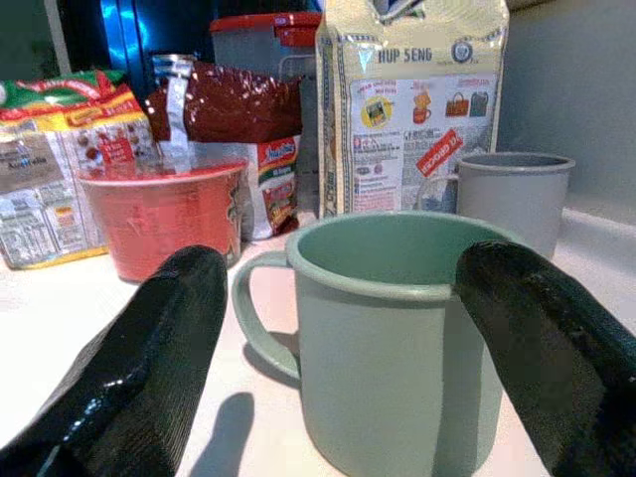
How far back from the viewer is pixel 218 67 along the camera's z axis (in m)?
0.395

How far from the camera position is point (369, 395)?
129 millimetres

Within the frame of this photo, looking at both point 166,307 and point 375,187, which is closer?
point 166,307

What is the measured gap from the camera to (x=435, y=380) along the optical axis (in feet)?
0.397

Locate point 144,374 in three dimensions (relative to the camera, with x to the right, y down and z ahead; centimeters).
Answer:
(-2.5, 2.1, 5.8)

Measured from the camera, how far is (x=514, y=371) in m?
0.081

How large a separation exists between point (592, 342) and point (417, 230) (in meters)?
0.126

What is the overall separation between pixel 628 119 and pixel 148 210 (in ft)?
1.167

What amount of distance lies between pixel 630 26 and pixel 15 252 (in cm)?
51.8

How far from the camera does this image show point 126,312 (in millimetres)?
68

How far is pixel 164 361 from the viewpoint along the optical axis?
0.063 metres

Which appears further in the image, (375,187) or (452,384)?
(375,187)

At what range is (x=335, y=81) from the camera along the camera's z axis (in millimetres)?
334

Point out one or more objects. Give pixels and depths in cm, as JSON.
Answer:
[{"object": "pale green metal mug", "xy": [393, 338], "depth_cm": 11.7}]

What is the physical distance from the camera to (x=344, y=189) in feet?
1.174

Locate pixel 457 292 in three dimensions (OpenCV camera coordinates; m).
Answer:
(0.038, 0.016, 0.107)

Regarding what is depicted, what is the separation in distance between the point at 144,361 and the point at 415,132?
324 millimetres

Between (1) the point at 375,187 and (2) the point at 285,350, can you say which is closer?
(2) the point at 285,350
